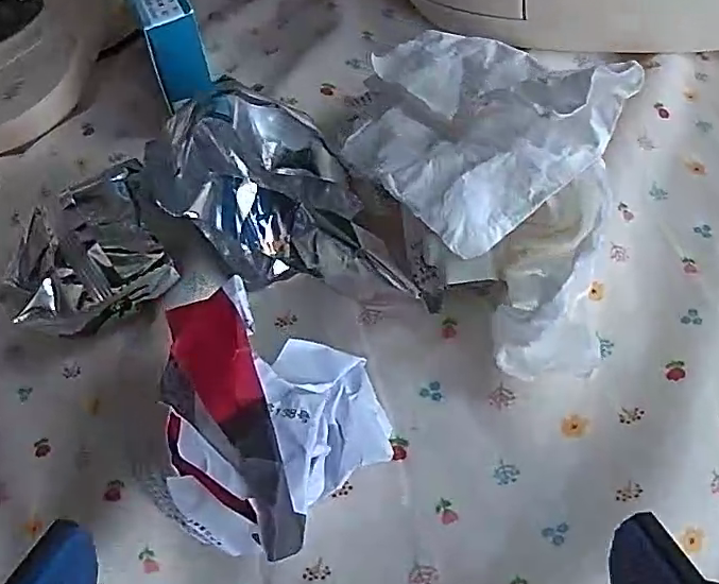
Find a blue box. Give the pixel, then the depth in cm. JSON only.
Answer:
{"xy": [166, 16], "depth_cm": 24.8}

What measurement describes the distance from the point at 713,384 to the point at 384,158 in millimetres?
122

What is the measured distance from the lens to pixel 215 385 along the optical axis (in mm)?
141

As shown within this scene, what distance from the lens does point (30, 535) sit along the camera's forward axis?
185mm

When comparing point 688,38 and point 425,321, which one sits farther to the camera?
point 688,38

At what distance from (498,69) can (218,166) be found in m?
0.101

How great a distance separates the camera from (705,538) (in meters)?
0.151

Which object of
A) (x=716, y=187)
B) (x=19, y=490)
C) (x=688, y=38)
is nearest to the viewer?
(x=19, y=490)

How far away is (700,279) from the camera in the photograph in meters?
0.201

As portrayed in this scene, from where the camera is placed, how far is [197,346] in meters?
0.148

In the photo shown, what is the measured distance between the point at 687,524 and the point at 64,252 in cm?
21.6

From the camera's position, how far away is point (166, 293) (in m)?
0.224

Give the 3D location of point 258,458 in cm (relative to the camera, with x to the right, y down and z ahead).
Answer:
(-2.1, 3.5, 13.3)

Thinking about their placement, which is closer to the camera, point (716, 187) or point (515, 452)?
point (515, 452)

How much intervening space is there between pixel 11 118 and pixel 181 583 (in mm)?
251

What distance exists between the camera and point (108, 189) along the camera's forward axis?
242 millimetres

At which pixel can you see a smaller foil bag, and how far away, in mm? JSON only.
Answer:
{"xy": [86, 265], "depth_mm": 209}

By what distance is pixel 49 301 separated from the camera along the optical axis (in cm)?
20.9

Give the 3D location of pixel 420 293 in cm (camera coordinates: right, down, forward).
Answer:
(1.9, 0.0, 20.5)
